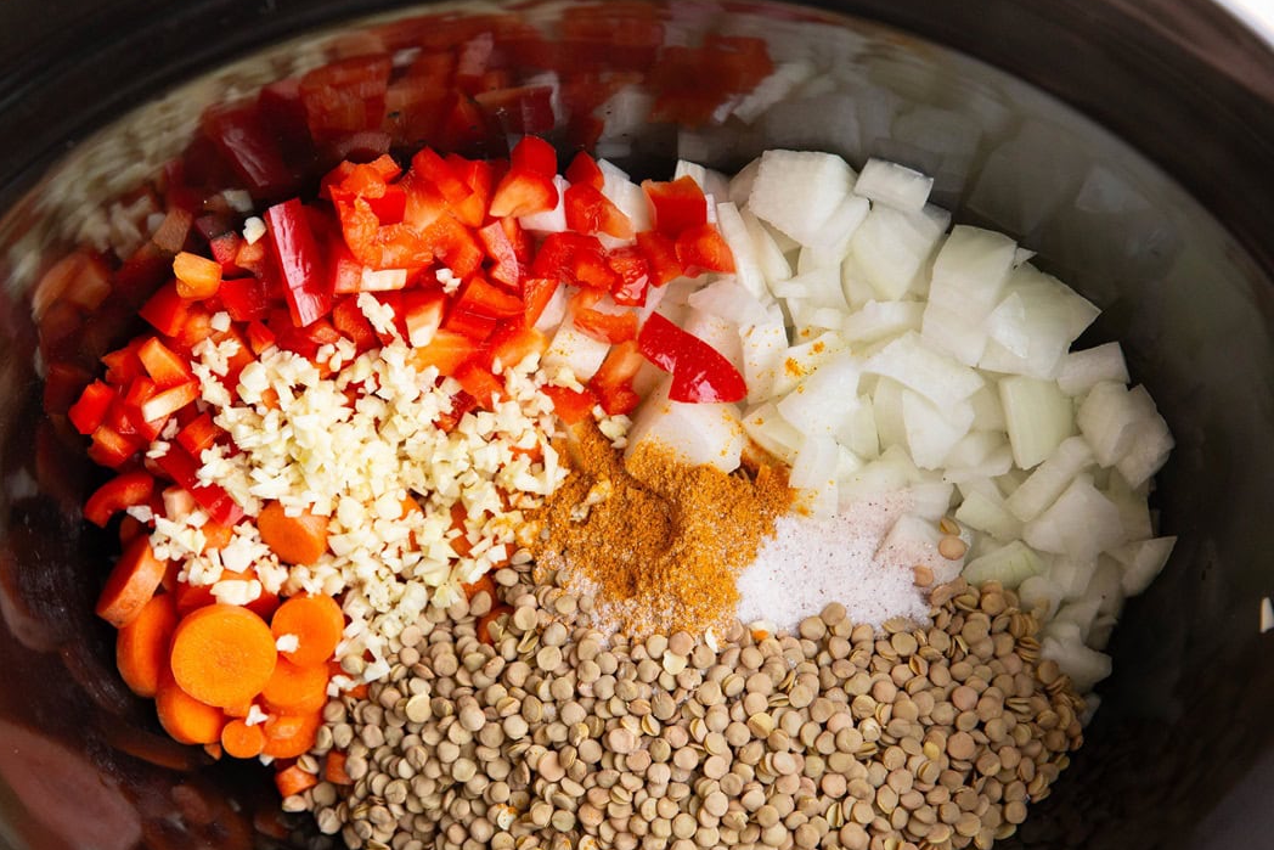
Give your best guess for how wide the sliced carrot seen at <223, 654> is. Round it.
2 centimetres.

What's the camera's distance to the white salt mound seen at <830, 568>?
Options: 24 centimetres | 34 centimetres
34 centimetres

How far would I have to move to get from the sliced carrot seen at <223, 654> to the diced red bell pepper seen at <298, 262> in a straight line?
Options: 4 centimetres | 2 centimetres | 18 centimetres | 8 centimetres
8 centimetres

